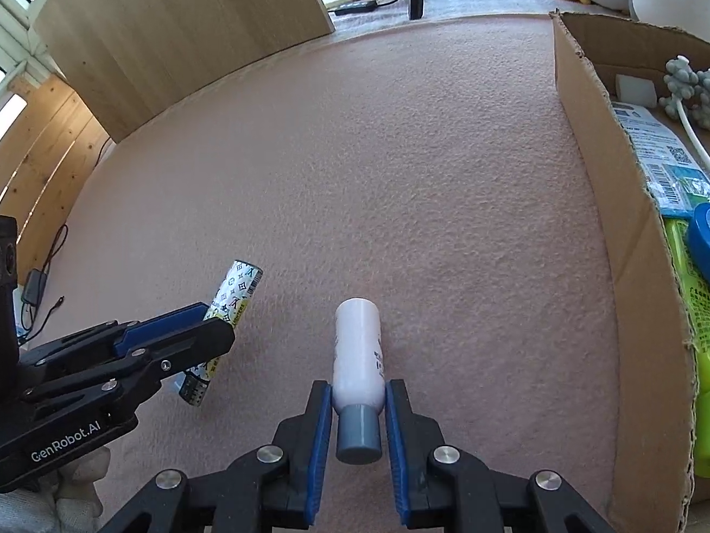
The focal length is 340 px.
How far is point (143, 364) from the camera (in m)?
0.117
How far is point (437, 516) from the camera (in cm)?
6.6
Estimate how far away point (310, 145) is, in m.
0.234
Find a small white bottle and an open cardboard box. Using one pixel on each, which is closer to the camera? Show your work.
Small white bottle: at (357, 356), depth: about 12.5 cm
Open cardboard box: at (620, 232), depth: about 10.2 cm
Depths: 10.2 < 12.5
Closer to the camera: open cardboard box
